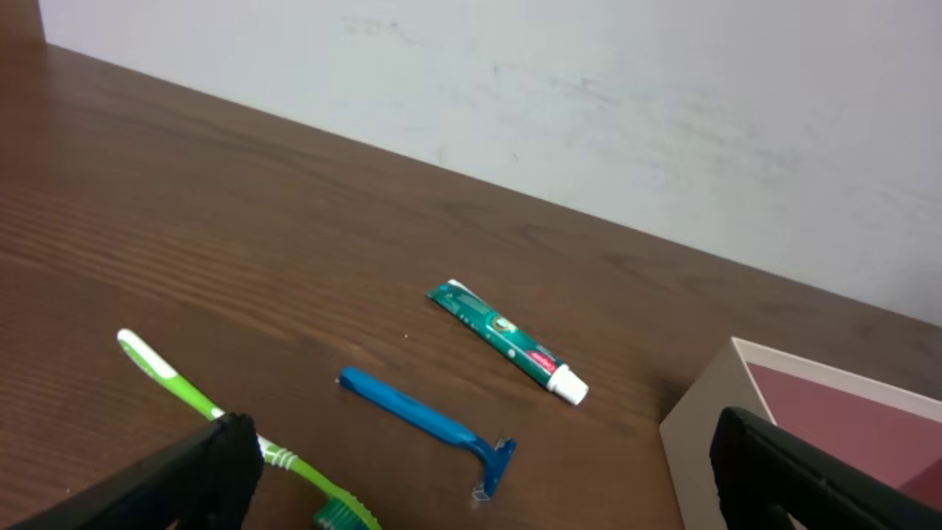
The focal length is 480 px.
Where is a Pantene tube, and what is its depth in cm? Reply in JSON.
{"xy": [551, 373], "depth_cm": 33.7}
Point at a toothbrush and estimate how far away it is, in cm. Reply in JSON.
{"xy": [283, 458], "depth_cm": 24.6}
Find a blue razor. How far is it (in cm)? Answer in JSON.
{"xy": [358, 382], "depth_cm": 29.3}
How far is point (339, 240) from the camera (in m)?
0.42
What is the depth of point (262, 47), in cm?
55.5
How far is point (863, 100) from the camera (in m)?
0.52
